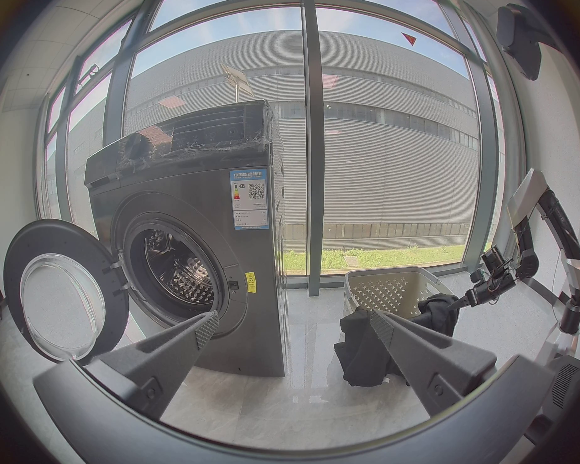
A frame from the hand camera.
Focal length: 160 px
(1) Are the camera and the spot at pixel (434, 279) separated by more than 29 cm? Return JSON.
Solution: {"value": true}
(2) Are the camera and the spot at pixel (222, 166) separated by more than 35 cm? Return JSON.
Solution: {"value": false}
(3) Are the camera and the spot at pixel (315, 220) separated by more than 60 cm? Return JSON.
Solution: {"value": true}
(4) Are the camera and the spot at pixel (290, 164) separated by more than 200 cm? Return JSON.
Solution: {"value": false}
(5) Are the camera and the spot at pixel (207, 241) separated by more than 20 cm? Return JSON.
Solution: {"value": true}
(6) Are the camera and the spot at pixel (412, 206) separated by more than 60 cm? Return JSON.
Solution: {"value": true}
